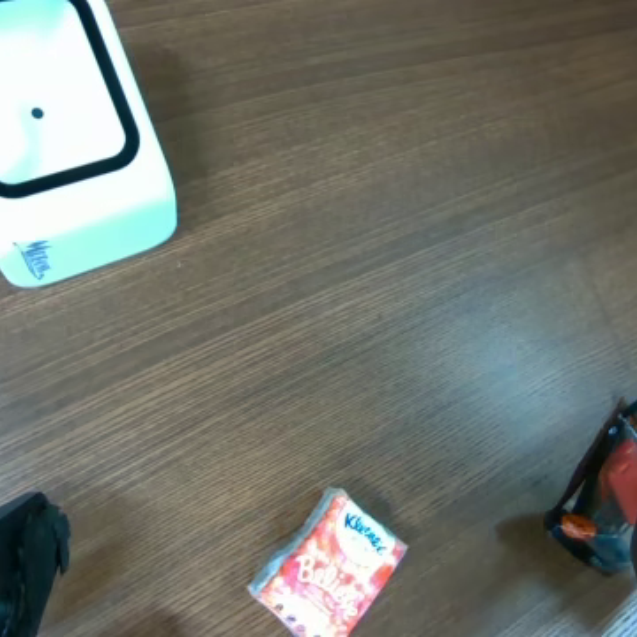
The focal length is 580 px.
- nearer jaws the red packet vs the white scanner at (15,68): red packet
